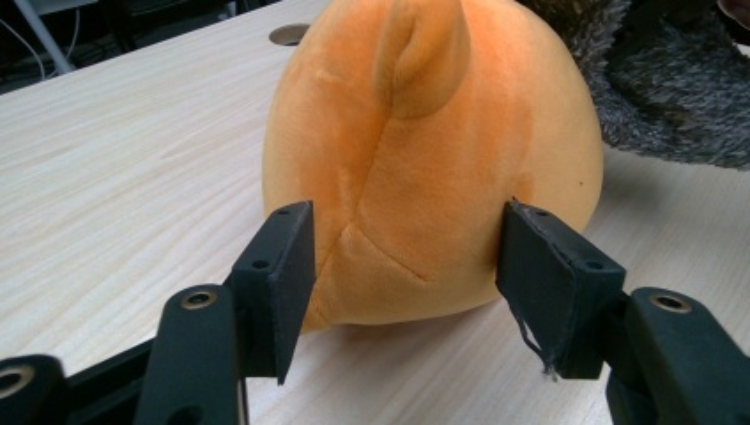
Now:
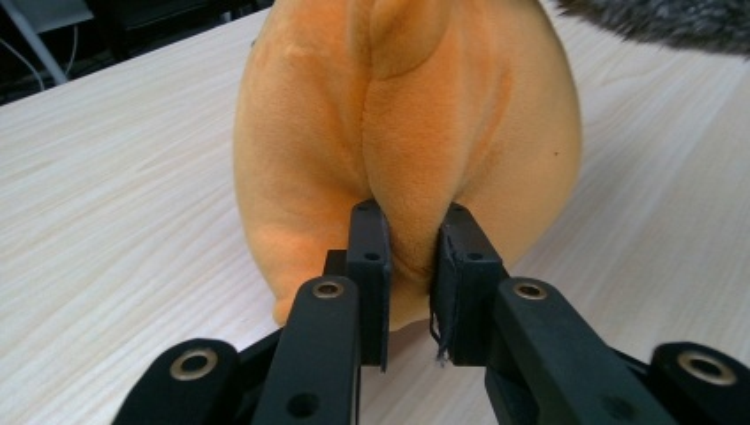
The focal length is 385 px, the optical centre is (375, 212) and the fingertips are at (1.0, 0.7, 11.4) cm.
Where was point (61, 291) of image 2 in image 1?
[90, 273]
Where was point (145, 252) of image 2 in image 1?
[173, 238]
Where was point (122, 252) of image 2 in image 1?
[150, 237]
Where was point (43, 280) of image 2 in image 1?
[72, 262]
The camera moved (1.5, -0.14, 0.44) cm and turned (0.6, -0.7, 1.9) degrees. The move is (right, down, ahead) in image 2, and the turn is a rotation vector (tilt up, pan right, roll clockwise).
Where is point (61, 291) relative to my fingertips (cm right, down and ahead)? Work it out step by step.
Same point in image 1: (90, 273)
Lens distortion: small
Corrected for the turn = (90, 273) rotated by (-0.6, 0.7, -1.9) degrees = (99, 286)
Shift in x = 99 - 61 = 38 px
Pixels from centre = 99 - 375 = -276 px
Depth = (focal length · move right - pixels from centre · move ahead) / shift = (385 · 1.5 - (-276) · 0.44) / 38 = (577.5 - (-121.44)) / 38 = 698.94 / 38 = 18.4 cm
Right of the camera ≈ -15.2 cm
Down from the camera ≈ 3.8 cm
From the fingertips = (right, down, depth) - fingertips = (-15.2, 3.8, 18.4) - (1.0, 0.7, 11.4) = (-16.2, 3.1, 7.0) cm
Between the fingers? no
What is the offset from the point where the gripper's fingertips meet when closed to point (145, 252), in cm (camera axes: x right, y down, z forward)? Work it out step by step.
Same point in image 1: (173, 238)
Lens distortion: small
Corrected for the turn = (173, 238) rotated by (-0.6, 0.7, -1.9) degrees = (180, 248)
Shift in x = 180 - 145 = 35 px
Pixels from centre = 180 - 375 = -195 px
Depth = (focal length · move right - pixels from centre · move ahead) / shift = (385 · 1.5 - (-195) · 0.44) / 35 = (577.5 - (-85.8)) / 35 = 663.3 / 35 = 19.0 cm
Right of the camera = (x - centre x) · depth / focal length = (145 - 375) · 19.0 / 385 = -11.4 cm
Down from the camera = (y - centre y) · depth / focal length = (252 - 212) · 19.0 / 385 = 2.0 cm
From the fingertips = (right, down, depth) - fingertips = (-11.4, 2.0, 19.0) - (1.0, 0.7, 11.4) = (-12.4, 1.3, 7.6) cm
Between the fingers? no
